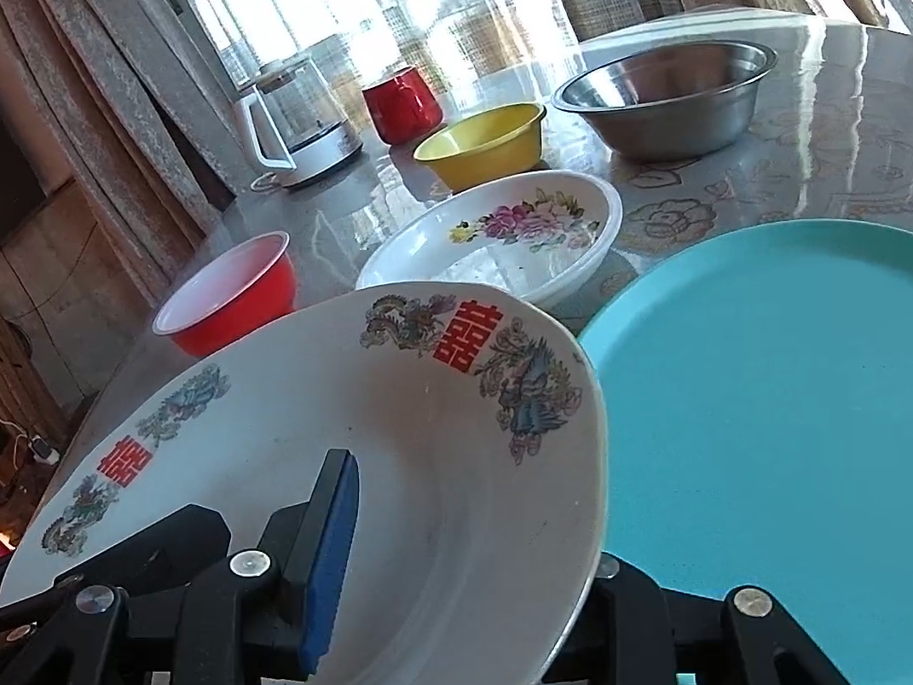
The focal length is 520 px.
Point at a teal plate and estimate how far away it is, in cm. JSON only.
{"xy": [843, 422], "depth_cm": 12.9}
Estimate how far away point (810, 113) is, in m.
0.290
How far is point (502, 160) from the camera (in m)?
0.378
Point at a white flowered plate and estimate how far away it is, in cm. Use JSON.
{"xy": [465, 403], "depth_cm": 13.4}
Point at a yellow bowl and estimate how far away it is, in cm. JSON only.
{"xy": [498, 142], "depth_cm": 36.6}
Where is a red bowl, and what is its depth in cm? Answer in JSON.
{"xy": [237, 310], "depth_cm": 31.0}
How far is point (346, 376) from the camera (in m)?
0.177
